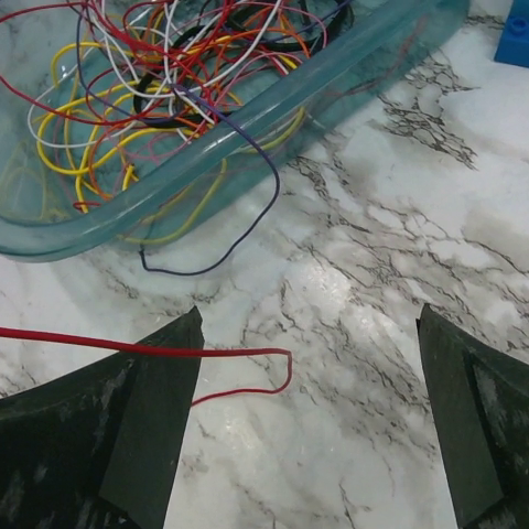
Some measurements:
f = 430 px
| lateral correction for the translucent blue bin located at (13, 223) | left |
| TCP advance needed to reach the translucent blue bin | 0.067 m |
